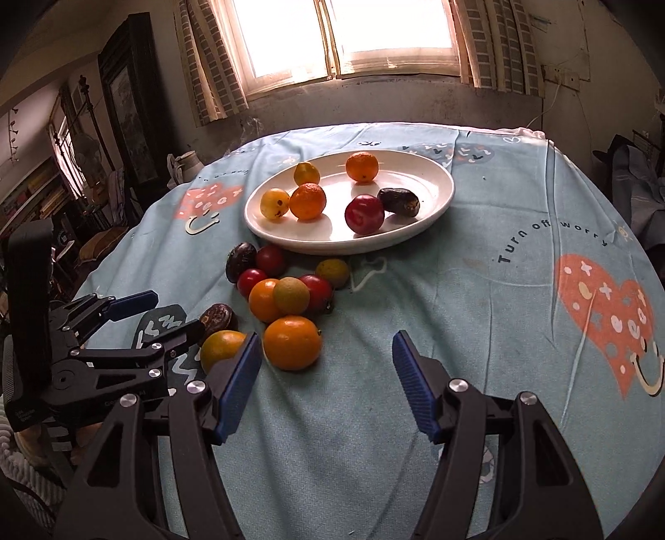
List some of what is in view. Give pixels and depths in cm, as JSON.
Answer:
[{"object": "dark brown fruit", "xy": [216, 317], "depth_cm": 19.2}, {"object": "blue patterned cloth", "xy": [499, 311], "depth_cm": 15.9}, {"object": "orange", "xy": [292, 342], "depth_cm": 15.5}, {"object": "white oval plate", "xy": [333, 247], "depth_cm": 20.6}, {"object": "pale jug", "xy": [187, 164], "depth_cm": 92.3}]

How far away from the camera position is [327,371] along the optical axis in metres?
0.16

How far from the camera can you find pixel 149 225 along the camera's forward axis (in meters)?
0.39

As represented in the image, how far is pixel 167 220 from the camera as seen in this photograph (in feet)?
1.29

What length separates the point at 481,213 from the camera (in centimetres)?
24.5

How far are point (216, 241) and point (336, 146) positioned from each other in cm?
34.7

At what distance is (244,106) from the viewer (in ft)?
3.26

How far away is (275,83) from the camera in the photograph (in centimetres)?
97.6

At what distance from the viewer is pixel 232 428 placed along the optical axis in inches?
2.74

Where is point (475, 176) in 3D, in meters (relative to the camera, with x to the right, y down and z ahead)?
(0.203, -0.132, 0.297)

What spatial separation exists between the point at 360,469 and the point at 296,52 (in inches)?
52.69

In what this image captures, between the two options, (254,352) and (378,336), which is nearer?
(254,352)

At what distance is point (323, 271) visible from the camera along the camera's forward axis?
213 millimetres

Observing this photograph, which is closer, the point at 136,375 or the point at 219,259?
the point at 136,375

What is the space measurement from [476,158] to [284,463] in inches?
17.41

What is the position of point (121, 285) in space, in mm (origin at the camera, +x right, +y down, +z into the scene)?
(-295, 20, 275)

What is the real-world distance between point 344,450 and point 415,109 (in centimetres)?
114.8

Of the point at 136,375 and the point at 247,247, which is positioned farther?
the point at 247,247
